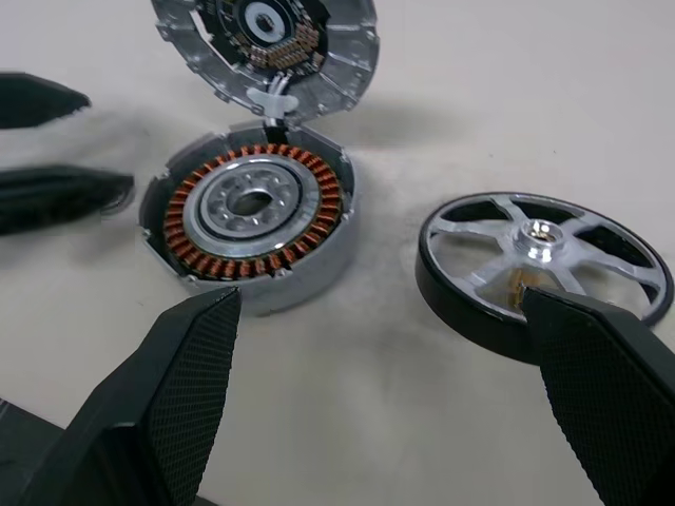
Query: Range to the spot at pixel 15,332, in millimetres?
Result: Estimated at 182mm.
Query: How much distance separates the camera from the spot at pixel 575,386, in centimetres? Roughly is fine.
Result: Approximately 8cm.
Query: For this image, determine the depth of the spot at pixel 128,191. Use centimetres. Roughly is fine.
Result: Roughly 22cm.
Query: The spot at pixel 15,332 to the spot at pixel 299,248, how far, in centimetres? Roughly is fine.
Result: They're about 13cm apart.
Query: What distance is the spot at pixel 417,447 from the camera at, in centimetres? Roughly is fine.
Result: Somewhere near 14cm.
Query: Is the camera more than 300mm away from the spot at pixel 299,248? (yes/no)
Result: No
